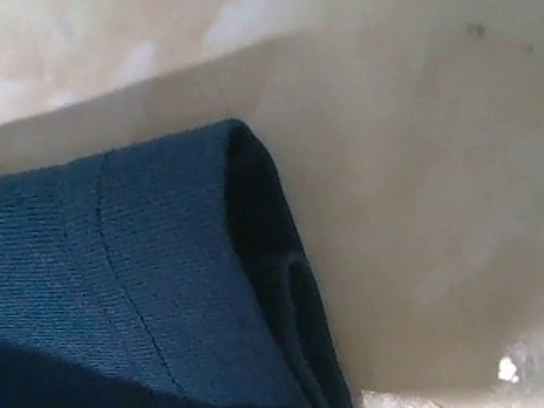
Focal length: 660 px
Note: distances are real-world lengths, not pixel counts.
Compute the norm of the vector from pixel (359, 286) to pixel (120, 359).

0.040 m

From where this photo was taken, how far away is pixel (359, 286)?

0.098 m

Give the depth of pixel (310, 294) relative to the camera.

0.098 m

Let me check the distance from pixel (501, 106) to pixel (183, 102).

0.044 m

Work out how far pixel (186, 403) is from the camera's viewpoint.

0.103 m

